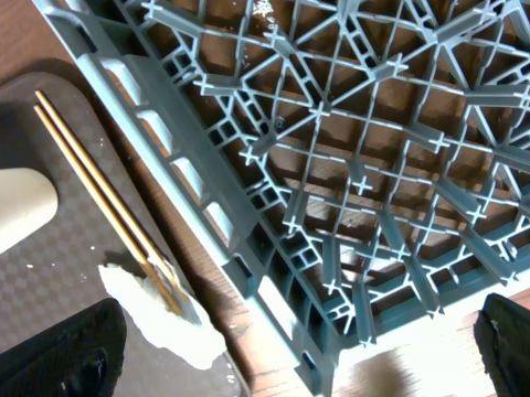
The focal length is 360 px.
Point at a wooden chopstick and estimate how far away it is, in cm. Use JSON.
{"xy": [73, 160], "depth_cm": 33.4}
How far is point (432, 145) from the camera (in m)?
0.254
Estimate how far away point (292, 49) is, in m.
0.281
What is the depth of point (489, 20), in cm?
26.4
